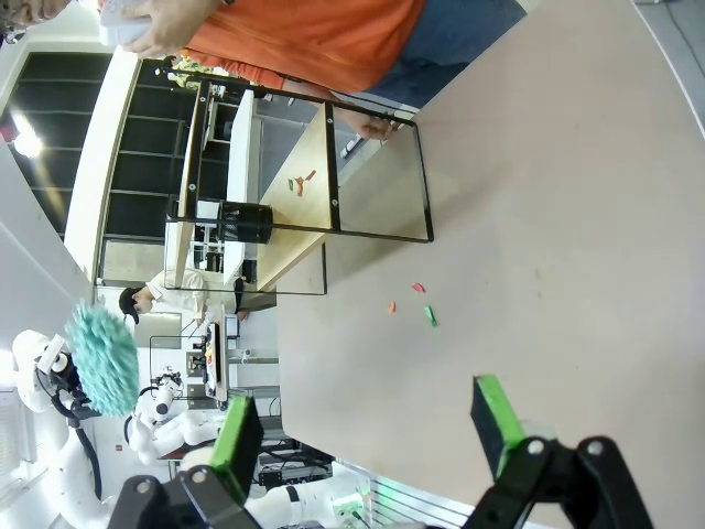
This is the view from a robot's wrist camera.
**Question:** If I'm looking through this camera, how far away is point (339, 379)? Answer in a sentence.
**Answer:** Judging by eye, point (339, 379) is 82.9 centimetres from the camera.

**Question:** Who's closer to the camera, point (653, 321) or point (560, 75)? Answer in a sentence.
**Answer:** From the camera's viewpoint, the closer of point (653, 321) and point (560, 75) is point (653, 321).

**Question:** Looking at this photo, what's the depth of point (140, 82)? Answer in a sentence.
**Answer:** Along the camera's viewing axis, point (140, 82) is 560.5 centimetres out.

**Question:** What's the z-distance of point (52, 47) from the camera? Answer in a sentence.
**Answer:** Point (52, 47) sits 446.1 centimetres from the camera.

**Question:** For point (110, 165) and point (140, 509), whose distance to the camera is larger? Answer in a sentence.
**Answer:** As for point (110, 165) and point (140, 509), the farther away is point (110, 165).

